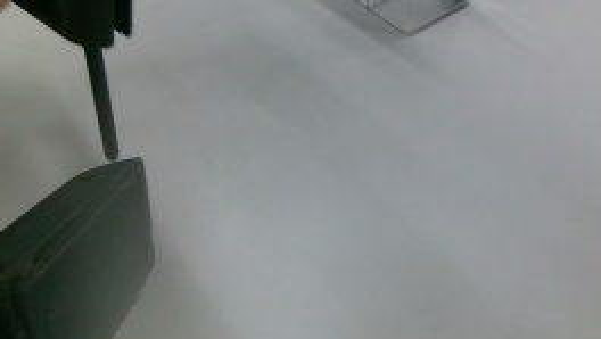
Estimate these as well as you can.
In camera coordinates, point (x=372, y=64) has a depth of 303 mm.
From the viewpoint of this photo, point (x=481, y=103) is 267 mm away.
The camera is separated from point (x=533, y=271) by 203 mm.
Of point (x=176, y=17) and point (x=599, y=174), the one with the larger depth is point (x=176, y=17).
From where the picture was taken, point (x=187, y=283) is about 230 mm away.
